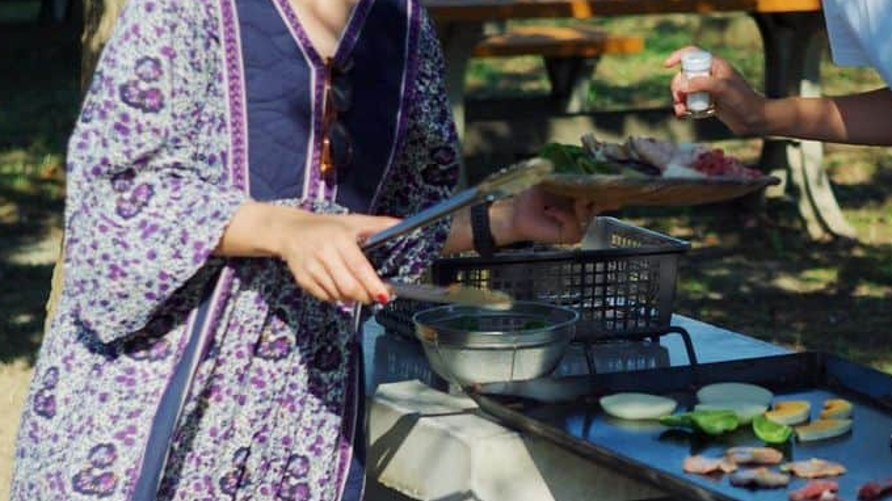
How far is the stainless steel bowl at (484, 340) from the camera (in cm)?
327.5
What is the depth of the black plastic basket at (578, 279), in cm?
355.3
